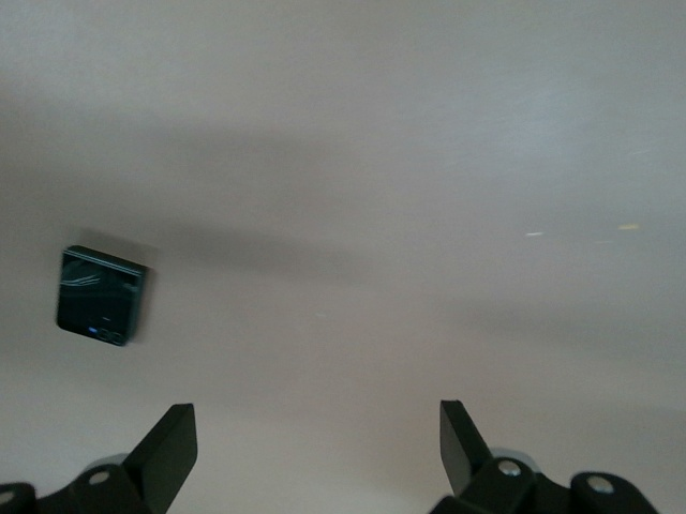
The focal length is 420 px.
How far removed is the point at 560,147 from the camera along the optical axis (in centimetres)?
34.1

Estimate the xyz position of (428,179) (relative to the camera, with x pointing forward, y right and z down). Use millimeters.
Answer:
(355, 71, -68)

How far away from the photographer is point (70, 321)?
0.395m

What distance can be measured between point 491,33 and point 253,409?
409 mm

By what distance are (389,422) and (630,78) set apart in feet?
1.229

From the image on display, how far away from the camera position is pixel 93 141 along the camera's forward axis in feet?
1.171

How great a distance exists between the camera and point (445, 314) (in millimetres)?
391

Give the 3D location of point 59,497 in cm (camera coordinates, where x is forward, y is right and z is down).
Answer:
(10.3, -7.2, 6.0)

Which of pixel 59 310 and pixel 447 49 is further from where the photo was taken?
pixel 59 310

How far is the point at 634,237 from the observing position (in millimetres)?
361

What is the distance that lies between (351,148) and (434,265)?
128 millimetres

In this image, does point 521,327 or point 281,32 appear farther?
point 521,327

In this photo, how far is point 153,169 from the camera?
0.362 metres

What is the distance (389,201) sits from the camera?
0.362 metres

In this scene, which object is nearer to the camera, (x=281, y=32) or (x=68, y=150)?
(x=281, y=32)

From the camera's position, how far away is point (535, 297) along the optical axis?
0.382 metres

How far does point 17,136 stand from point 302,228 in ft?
0.853
